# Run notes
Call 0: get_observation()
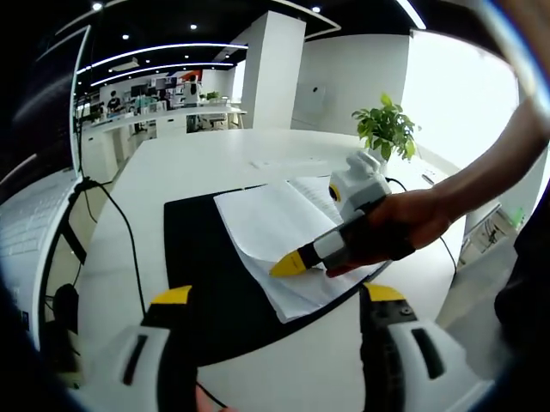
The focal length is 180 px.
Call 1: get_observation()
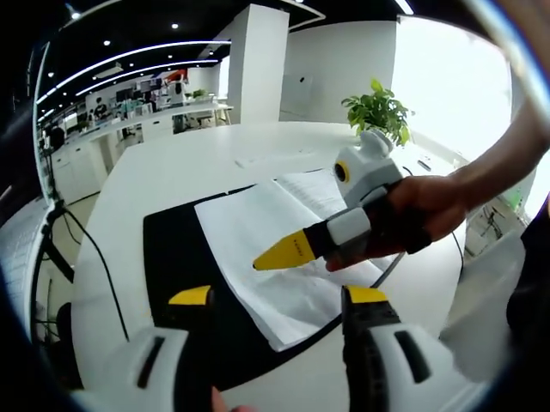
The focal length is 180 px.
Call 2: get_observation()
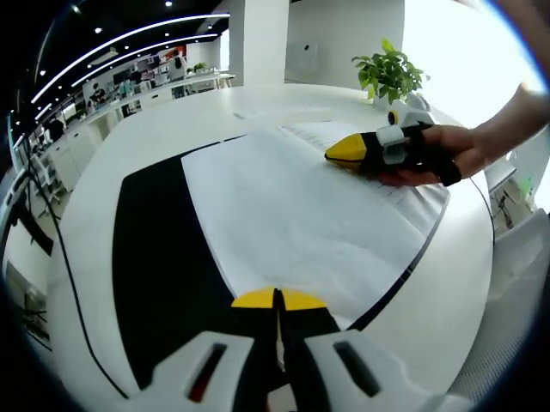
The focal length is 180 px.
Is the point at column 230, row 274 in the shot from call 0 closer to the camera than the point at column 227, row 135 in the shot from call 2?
Yes
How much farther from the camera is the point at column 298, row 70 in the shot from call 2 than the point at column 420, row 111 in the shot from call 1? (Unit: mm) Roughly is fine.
1125 mm
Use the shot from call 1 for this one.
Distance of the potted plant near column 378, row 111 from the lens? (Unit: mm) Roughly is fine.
691 mm
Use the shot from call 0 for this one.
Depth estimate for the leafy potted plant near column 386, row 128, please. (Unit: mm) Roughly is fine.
729 mm
